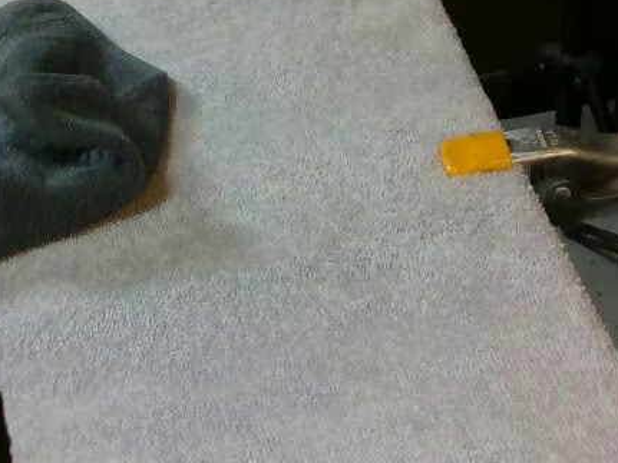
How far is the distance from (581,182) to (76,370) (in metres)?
0.284

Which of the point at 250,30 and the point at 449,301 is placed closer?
the point at 449,301

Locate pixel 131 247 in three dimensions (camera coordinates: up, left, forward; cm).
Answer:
(-0.8, 9.4, 45.8)

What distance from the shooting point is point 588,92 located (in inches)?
43.00

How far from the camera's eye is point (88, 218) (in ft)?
1.514

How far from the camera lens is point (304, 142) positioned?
49.7 cm

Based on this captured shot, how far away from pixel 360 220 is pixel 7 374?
7.48 inches

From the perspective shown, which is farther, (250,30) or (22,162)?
(250,30)

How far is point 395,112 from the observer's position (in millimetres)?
504

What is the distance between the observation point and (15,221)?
0.452 meters

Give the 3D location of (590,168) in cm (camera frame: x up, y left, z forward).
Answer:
(3.4, -15.0, 47.8)

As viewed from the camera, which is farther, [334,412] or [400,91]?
[400,91]

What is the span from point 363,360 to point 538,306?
8.3 cm

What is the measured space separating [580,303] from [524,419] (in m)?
0.066

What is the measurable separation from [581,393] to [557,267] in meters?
0.068

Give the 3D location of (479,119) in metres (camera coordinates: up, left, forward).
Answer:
(0.062, -0.094, 0.489)

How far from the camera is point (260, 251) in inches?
17.50

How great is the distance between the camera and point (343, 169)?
0.477 meters

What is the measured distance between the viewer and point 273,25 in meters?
0.584

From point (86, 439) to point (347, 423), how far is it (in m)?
0.116

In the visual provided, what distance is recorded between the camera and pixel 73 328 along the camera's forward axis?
16.77 inches
